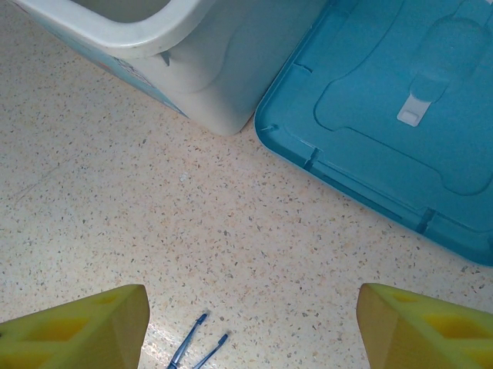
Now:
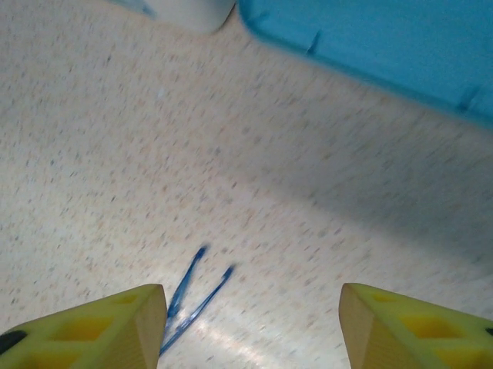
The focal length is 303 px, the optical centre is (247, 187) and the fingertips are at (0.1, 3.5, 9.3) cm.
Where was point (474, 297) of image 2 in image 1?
out of view
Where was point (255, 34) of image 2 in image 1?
[264, 142]
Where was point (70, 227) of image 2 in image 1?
[91, 280]
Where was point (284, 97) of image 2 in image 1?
[284, 195]
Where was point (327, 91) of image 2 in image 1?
[318, 196]
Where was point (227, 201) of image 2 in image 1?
[229, 276]
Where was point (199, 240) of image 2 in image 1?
[201, 306]
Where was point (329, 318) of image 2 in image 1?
out of view
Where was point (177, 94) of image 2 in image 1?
[197, 179]
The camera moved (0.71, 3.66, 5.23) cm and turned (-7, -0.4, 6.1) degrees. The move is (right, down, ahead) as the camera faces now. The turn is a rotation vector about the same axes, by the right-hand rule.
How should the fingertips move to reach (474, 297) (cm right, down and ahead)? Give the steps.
Match in image 1: out of view, so can't triangulate
Estimated depth ≈ 18.0 cm
Right of the camera ≈ 13.7 cm
Down from the camera ≈ 6.6 cm
From the fingertips = (right, down, depth) − fingertips = (13.7, 6.6, 18.0) − (0.1, 3.5, 9.3) = (13.6, 3.1, 8.7) cm
Would closing now pinch that exact spot? no
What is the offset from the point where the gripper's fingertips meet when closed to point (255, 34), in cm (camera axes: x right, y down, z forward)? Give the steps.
Match in image 1: (264, 142)
Lens distortion: small
With the camera's turn undone = (264, 142) rotated by (7, 0.4, -6.1) degrees = (260, 102)
Parallax in y = 102 − 34 = 68 px
Pixels from centre = 102 − 187 = -85 px
Depth = (focal length × move down − pixels from centre × move ahead) / parallax = (303 × 3.66 − (-85) × 5.23) / 68 = (1108.98 − (-444.55)) / 68 = 1553.53 / 68 = 22.8 cm
Right of the camera = (x − centre x) × depth / focal length = (255 − 247) × 22.8 / 303 = 0.6 cm
Down from the camera = (y − centre y) × depth / focal length = (34 − 187) × 22.8 / 303 = -11.5 cm
From the fingertips = (right, down, depth) − fingertips = (0.6, -11.5, 22.8) − (0.1, 3.5, 9.3) = (0.5, -15.0, 13.5) cm
Would closing now pinch that exact spot? no
